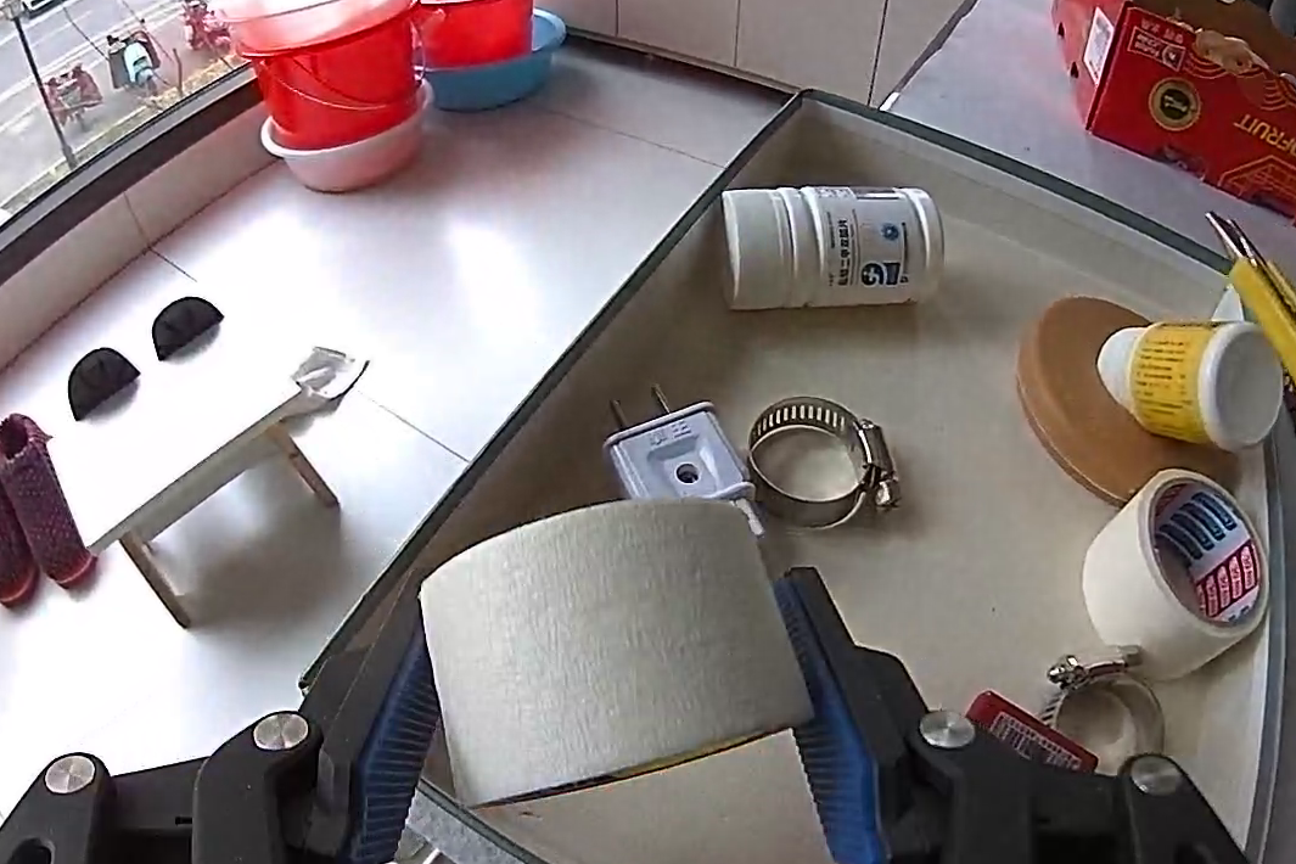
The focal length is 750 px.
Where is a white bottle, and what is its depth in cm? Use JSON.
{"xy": [832, 247], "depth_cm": 21.4}
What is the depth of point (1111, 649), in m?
0.160
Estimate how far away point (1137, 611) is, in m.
0.148
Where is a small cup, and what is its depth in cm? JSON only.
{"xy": [1191, 381], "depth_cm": 15.1}
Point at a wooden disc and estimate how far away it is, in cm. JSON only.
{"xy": [1070, 397], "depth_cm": 19.4}
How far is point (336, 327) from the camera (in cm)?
102.0
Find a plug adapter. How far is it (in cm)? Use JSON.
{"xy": [677, 454], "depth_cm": 18.2}
